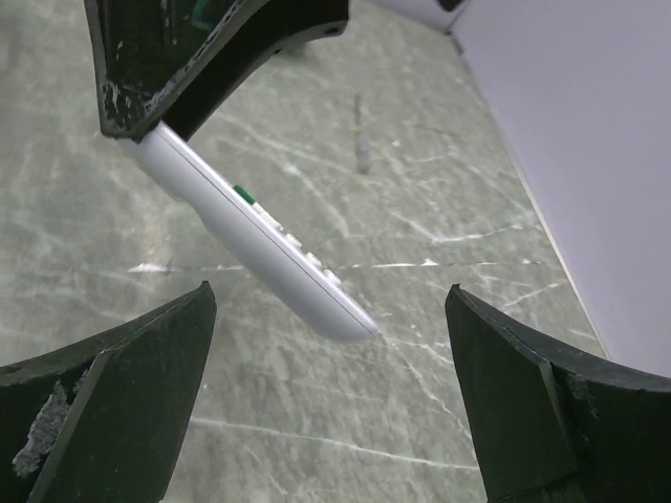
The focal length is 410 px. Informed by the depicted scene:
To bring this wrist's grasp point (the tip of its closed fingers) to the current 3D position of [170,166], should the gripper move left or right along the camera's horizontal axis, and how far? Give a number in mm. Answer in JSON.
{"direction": "left", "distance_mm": 58}

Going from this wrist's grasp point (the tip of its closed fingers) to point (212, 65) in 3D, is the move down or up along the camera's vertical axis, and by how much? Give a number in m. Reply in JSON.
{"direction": "up", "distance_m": 0.097}

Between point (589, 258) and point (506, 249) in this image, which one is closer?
point (506, 249)

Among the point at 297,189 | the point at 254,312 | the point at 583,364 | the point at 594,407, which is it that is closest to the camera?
the point at 594,407

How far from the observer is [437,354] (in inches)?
16.72

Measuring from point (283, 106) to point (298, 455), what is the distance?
14.26 inches

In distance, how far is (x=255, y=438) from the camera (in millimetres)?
297

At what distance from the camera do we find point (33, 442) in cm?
6.5

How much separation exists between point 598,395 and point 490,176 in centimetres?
63.4

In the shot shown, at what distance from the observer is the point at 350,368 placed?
36.4 centimetres

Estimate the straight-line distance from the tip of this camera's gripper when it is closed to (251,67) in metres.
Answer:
0.120

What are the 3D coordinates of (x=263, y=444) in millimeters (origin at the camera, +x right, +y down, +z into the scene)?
(-58, 142, 298)

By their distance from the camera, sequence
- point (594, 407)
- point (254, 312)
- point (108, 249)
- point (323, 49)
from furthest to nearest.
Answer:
point (323, 49) → point (254, 312) → point (108, 249) → point (594, 407)

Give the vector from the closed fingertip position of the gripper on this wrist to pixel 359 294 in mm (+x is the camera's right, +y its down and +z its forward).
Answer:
(21, 26, 257)

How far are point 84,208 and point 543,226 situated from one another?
2.075ft

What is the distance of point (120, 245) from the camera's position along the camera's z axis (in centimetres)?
31.0

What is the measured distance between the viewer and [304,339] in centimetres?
35.4

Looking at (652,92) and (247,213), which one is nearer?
(247,213)

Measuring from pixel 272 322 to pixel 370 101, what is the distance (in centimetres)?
36.5

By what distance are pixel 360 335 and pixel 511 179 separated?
606 mm

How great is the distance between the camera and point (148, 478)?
0.332ft

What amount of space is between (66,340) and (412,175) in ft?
1.373

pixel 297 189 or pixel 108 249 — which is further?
pixel 297 189

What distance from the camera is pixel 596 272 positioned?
630 mm

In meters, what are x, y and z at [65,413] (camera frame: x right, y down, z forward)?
(-0.049, 0.029, 0.071)

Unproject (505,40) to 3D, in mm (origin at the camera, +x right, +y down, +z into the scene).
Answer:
(305, -392, 766)

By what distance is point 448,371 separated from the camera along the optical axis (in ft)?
1.381
